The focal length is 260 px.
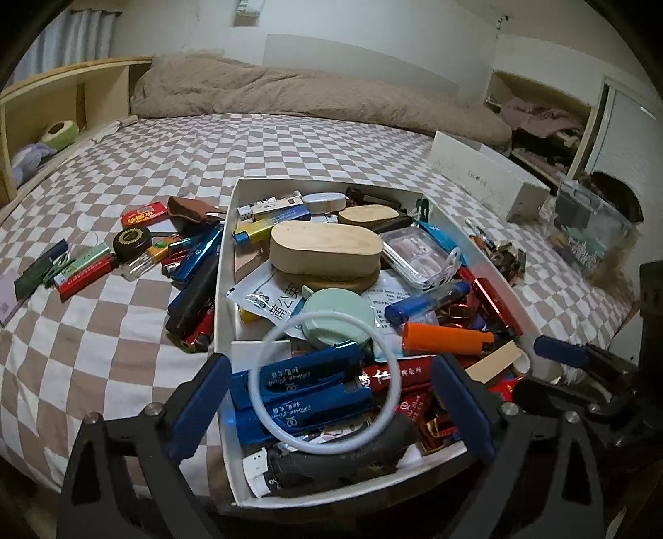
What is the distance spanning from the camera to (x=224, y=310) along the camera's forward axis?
0.160 meters

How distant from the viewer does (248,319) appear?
7.50 inches

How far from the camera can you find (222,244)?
0.187 meters

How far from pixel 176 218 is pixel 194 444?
280mm

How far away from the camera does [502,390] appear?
14.8cm

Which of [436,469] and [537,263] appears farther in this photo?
[537,263]

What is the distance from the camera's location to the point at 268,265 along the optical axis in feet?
0.682

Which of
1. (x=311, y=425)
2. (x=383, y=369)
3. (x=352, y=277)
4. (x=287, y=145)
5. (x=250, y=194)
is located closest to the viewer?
(x=311, y=425)

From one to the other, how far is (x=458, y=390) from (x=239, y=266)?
0.200 meters

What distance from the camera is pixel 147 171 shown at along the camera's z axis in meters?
0.369

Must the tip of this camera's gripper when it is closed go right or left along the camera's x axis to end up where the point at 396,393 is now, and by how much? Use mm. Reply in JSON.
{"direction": "right", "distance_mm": 39}

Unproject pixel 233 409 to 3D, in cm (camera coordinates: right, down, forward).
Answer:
(-5.5, 7.2, 12.8)

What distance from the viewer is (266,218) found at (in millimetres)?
244

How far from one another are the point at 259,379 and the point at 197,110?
3.392 feet

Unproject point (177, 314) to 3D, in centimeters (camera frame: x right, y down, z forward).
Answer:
(-11.5, 2.3, 17.0)

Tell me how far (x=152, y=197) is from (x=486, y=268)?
0.476 m

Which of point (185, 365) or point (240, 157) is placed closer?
point (185, 365)

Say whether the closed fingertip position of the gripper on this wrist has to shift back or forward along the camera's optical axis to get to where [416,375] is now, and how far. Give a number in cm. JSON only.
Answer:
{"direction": "forward", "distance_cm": 2.0}

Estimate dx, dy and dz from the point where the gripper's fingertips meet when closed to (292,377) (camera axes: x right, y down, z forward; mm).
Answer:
(-20, 18, 8)

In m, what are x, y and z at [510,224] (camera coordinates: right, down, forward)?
(0.429, -0.143, 0.479)

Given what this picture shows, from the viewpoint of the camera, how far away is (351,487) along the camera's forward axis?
0.329ft

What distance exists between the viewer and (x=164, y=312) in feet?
0.602

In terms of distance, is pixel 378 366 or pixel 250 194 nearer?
pixel 378 366

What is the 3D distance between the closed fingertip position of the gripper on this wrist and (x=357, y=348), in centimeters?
2.1

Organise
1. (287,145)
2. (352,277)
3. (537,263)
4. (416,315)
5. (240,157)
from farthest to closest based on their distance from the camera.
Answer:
1. (287,145)
2. (240,157)
3. (537,263)
4. (352,277)
5. (416,315)

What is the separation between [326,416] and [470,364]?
118mm

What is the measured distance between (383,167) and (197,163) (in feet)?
1.343
